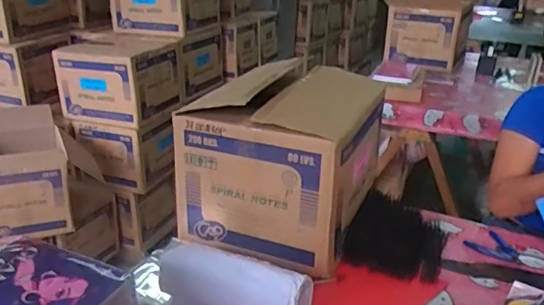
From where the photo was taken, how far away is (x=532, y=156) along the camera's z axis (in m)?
1.36

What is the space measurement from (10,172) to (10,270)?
1418 millimetres

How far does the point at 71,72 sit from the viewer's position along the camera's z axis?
258.7cm

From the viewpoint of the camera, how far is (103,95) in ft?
8.29

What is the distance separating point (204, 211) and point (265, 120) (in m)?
0.25

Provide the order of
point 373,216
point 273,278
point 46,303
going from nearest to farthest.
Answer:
1. point 46,303
2. point 273,278
3. point 373,216

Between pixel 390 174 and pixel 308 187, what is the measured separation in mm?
1830

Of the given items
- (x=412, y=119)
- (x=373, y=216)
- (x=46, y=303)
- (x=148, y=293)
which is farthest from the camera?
(x=412, y=119)

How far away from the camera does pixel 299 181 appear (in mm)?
1015

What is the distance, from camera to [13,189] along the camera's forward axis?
6.560 feet

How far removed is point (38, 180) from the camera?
2052mm

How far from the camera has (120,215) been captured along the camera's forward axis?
2560mm

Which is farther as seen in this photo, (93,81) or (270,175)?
(93,81)

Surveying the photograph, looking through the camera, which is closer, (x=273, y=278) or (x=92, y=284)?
(x=92, y=284)

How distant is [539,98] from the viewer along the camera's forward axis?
1364mm

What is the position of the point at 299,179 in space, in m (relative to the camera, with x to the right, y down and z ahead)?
(0.052, 0.051, 1.013)

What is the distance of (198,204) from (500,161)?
766mm

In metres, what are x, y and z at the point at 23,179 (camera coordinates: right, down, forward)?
(-0.968, 0.106, 2.023)

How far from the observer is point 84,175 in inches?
101.47

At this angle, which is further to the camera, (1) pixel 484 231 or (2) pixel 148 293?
(1) pixel 484 231

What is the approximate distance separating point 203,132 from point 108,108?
5.339 feet

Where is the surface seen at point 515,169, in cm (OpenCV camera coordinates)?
(60.0, 4.2, 136.2)

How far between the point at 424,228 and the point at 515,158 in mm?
317
